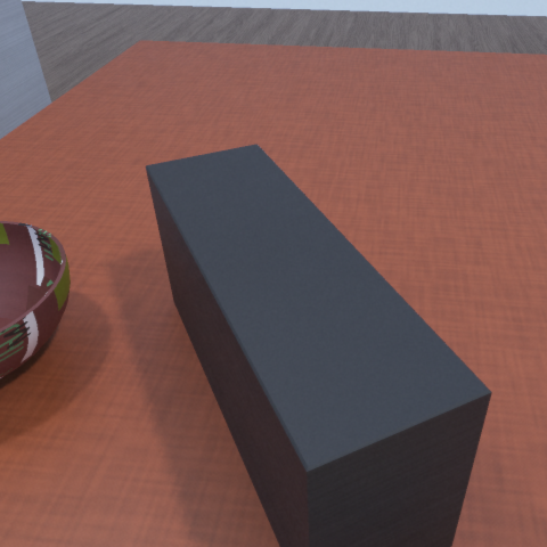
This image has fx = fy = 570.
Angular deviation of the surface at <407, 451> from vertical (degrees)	0
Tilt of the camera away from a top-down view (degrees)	53
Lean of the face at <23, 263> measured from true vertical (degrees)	30
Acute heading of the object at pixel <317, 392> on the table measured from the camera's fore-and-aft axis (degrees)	20
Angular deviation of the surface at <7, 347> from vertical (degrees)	9
